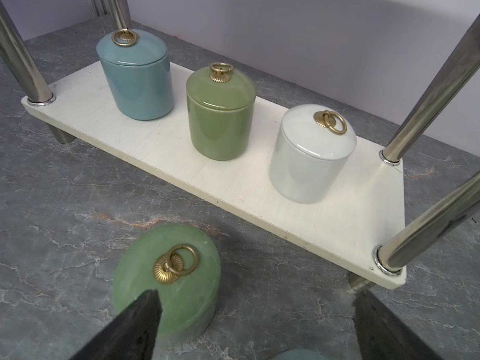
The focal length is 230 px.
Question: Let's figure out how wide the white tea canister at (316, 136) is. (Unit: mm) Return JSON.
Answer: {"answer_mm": 69}

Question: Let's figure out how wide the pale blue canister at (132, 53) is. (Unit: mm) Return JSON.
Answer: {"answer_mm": 75}

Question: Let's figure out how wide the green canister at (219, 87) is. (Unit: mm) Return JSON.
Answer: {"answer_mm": 69}

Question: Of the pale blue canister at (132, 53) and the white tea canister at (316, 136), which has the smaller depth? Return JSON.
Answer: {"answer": "white tea canister"}

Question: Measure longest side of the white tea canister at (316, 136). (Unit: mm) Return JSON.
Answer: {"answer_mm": 98}

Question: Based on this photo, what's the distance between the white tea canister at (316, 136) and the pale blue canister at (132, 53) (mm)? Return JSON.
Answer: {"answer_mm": 214}

